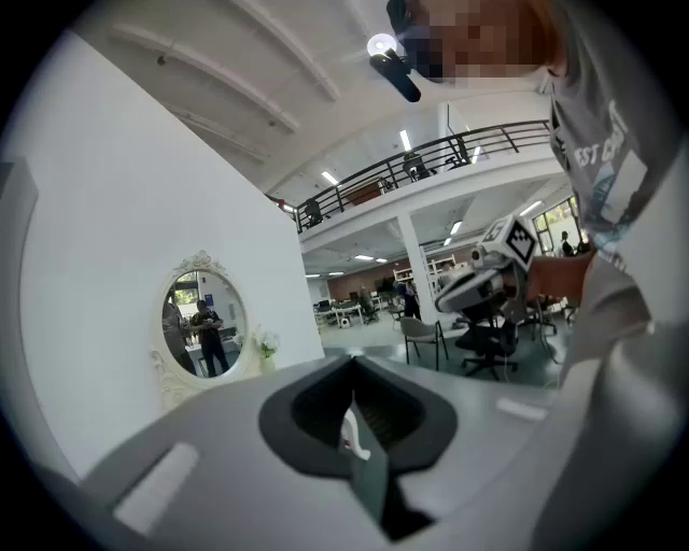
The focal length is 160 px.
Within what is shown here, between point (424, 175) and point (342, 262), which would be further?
point (342, 262)

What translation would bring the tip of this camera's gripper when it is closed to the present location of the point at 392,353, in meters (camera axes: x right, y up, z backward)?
(0.820, -1.383, -2.681)

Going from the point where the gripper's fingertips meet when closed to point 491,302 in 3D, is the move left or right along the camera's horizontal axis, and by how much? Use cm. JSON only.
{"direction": "right", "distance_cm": 24.0}

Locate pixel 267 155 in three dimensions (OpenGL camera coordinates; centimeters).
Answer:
(-245.5, 371.0, -404.4)

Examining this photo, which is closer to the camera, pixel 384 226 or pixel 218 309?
pixel 218 309

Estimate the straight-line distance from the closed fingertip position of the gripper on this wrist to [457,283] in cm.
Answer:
24.2

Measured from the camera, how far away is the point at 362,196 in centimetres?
313.5

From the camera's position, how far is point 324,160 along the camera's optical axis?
427.0cm

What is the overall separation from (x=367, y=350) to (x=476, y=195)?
3725 mm

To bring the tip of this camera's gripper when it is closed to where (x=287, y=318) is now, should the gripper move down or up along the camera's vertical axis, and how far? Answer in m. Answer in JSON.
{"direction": "down", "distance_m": 0.279}

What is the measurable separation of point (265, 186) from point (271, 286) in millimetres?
5190

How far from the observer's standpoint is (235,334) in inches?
32.79

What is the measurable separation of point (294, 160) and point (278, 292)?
469.0cm

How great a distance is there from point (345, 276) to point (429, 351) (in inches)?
155.31

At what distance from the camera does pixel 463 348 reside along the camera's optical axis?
1.446 metres

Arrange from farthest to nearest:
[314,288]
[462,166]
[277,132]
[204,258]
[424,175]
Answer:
[314,288] > [277,132] > [424,175] > [462,166] > [204,258]

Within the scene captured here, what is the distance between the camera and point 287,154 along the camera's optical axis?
400.9cm

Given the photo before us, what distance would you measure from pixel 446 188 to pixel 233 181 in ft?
10.325

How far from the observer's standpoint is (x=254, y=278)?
1027mm

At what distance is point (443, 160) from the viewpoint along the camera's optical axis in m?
2.668

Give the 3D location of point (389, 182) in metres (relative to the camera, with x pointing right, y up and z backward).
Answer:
(0.846, 1.907, -2.998)

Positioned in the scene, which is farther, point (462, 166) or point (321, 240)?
point (321, 240)

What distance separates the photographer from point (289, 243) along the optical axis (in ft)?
4.796

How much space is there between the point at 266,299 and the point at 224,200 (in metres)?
0.766

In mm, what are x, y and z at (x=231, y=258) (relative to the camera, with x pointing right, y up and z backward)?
(-726, 108, -899)

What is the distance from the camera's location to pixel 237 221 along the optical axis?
0.990 m

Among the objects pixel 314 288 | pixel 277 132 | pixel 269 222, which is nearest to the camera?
pixel 269 222
